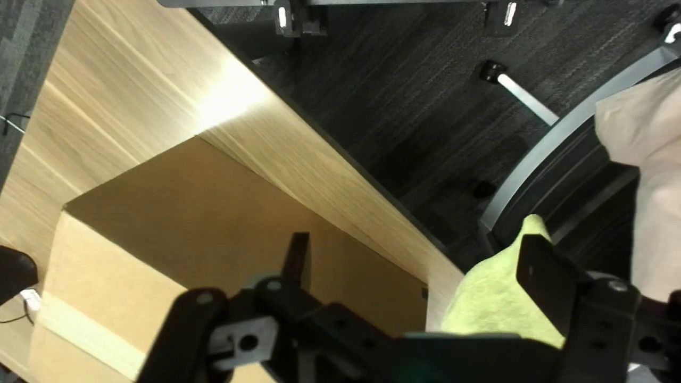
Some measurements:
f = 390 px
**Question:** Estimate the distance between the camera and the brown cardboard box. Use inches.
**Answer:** 19.9 in from the camera.

